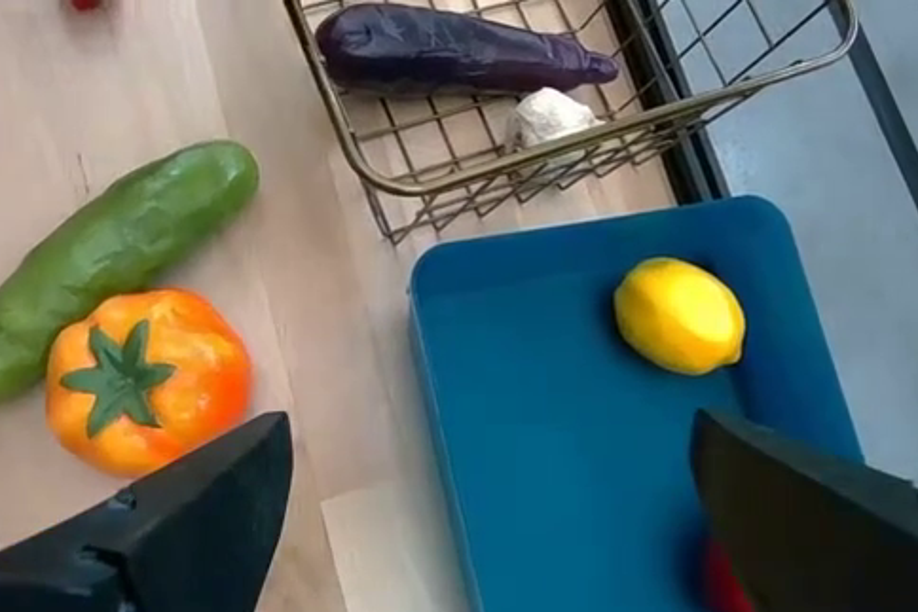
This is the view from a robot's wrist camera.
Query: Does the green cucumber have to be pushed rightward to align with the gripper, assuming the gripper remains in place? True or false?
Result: True
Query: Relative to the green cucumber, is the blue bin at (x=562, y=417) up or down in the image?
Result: down
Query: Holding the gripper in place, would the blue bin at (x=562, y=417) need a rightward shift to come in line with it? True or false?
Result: False
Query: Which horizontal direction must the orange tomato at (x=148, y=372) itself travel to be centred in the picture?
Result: right
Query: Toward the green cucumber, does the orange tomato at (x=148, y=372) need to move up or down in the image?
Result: up
